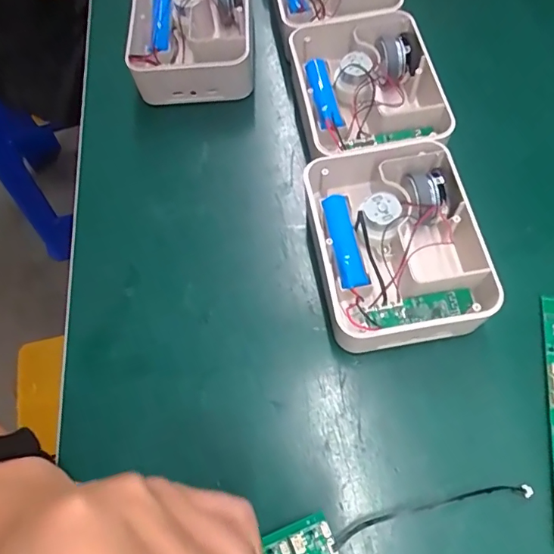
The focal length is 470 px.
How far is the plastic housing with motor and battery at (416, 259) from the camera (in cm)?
31.3
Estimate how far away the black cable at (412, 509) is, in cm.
26.5
